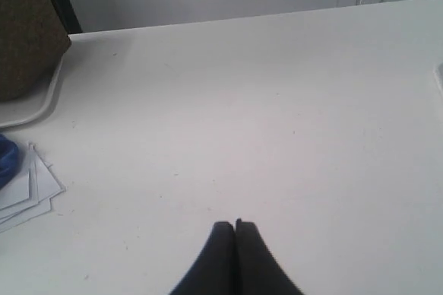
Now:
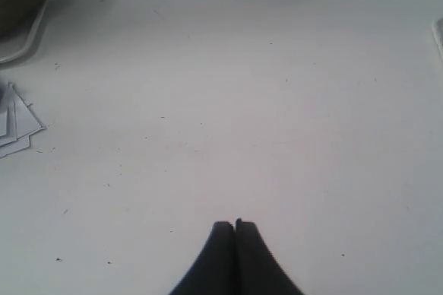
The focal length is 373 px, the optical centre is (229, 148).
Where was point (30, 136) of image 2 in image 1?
[51, 199]
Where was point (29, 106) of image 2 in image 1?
[49, 167]
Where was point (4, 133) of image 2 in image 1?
[27, 196]
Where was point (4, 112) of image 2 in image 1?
[26, 174]
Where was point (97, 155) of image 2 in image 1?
[115, 217]
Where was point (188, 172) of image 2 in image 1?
[203, 233]
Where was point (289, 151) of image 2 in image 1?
[299, 208]
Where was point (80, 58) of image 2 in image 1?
[96, 115]
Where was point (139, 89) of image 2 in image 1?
[152, 146]
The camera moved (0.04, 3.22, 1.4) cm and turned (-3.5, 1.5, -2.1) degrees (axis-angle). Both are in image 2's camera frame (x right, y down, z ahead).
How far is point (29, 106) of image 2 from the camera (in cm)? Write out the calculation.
Same point in image 1: (49, 167)
Lens distortion: small
Corrected for the turn = (49, 167) rotated by (3.5, -1.5, 2.1) degrees = (37, 137)
Parallax in y = 137 - 106 = 31 px
Pixels from centre = 137 - 148 = -11 px
Depth = (focal length × move down - pixels from centre × move ahead) / parallax = (373 × 3.22 - (-11) × 1.4) / 31 = (1201.06 - (-15.4)) / 31 = 1216.46 / 31 = 39.2 cm
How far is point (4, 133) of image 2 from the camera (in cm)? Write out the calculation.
Same point in image 1: (27, 196)
Lens distortion: small
Corrected for the turn = (27, 196) rotated by (3.5, -1.5, 2.1) degrees = (14, 166)
Parallax in y = 166 - 133 = 33 px
Pixels from centre = 166 - 148 = 18 px
Depth = (focal length × move down - pixels from centre × move ahead) / parallax = (373 × 3.22 - 18 × 1.4) / 33 = (1201.06 - 25.2) / 33 = 1175.86 / 33 = 35.6 cm
